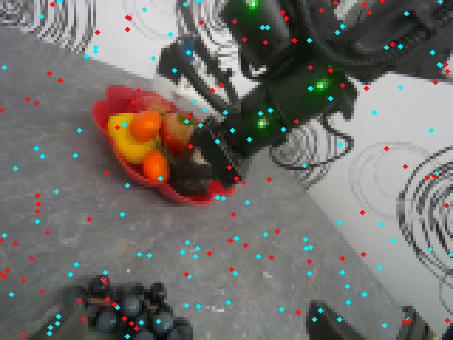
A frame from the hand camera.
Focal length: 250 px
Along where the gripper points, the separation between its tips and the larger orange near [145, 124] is 24.7cm.
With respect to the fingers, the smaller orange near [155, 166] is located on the left.
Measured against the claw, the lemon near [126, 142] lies left.
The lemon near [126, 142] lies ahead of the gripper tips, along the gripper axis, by 25.3cm.
